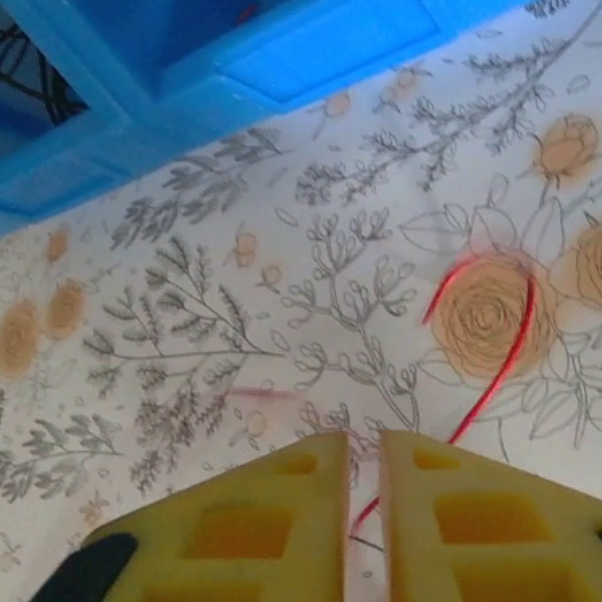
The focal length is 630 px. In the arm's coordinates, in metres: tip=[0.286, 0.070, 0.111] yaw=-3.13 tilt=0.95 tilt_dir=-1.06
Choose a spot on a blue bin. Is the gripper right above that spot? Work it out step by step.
Blue bin: pixel (320, 13)
Going straight down, the gripper lands at: (563, 455)
Error right in the image ≈ -0.037 m
Error up in the image ≈ 0.123 m
Image right, in the arm's axes = (cos(yaw), sin(yaw)) = (cos(-3.13), sin(-3.13)) = (-1.000, -0.012)
Image up, in the arm's axes = (-sin(yaw), cos(yaw)) = (0.012, -1.000)
Move = error right × image right + error up × image up = -0.037 × (-1.000, -0.012) + 0.123 × (0.012, -1.000) = (0.038, -0.123) m
Goal = tip + move = (0.286, 0.070) + (0.038, -0.123) = (0.324, -0.053) m
Distance to move = √(0.038² + (-0.123)²) = 0.129 m
Lined up (within 0.02 m)? 0.129 ≥ 0.02, so no
